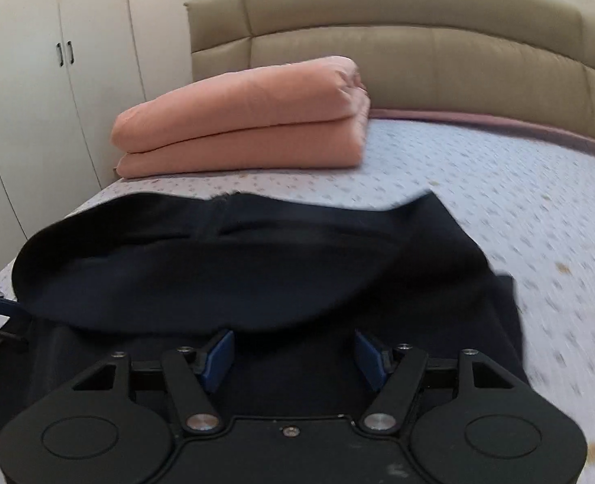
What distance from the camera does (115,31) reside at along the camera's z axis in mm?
1129

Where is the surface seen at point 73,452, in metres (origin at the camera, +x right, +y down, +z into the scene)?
(-0.045, 0.041, 0.036)

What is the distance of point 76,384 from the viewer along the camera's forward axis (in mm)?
64

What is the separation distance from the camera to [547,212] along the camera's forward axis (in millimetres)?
353

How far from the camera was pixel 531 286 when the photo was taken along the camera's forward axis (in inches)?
9.26

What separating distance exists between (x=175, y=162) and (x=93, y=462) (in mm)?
695

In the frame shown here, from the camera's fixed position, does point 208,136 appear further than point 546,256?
Yes

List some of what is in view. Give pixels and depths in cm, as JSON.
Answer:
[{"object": "padded beige headboard", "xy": [411, 38], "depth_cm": 82.7}, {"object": "folded salmon-pink duvet", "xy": [245, 119], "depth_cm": 55.9}]

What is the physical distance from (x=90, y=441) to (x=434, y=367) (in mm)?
93

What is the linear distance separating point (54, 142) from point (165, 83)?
728mm

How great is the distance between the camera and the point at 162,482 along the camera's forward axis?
3.6 cm

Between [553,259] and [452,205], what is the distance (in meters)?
0.166

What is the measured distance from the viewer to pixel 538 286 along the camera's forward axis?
0.766 ft

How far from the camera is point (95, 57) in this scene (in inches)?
42.19

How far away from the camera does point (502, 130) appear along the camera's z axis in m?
0.797

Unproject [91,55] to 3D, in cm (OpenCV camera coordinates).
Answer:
(-103.6, -97.2, 104.8)

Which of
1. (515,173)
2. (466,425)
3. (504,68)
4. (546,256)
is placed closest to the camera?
(466,425)

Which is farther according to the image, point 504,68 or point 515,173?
point 504,68
